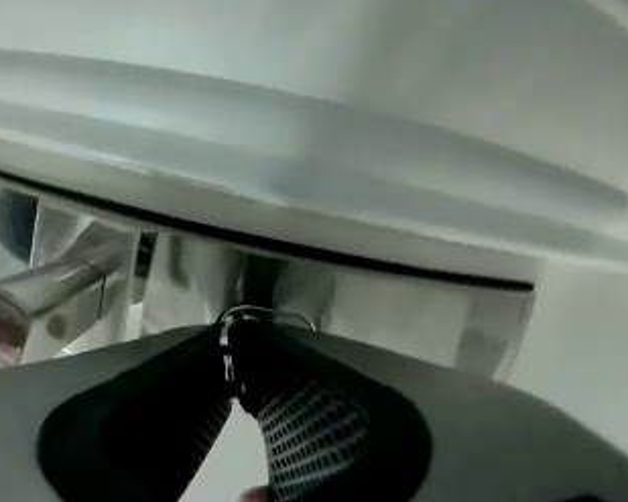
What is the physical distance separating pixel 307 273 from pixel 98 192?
0.305 feet

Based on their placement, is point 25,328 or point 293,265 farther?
point 293,265

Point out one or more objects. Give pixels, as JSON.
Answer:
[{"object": "key", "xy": [228, 360]}]

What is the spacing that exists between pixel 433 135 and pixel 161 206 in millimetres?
102

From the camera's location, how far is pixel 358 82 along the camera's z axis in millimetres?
80

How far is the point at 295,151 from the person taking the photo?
0.09 metres

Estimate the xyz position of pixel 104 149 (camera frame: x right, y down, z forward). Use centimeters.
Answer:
(-6.6, -3.0, 7.8)

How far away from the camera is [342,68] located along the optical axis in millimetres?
78

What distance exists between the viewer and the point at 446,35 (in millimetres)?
76

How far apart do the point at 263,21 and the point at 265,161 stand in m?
0.04

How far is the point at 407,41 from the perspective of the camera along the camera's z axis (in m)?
0.08

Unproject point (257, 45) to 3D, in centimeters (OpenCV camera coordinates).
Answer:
(-1.4, -5.7, 7.2)

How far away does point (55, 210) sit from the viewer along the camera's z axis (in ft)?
0.31

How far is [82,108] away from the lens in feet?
0.23

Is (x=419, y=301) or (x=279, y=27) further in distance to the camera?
(x=419, y=301)

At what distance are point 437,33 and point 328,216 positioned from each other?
73 millimetres

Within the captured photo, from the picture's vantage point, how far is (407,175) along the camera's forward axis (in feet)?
0.31

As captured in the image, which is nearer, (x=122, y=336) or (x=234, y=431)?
(x=122, y=336)
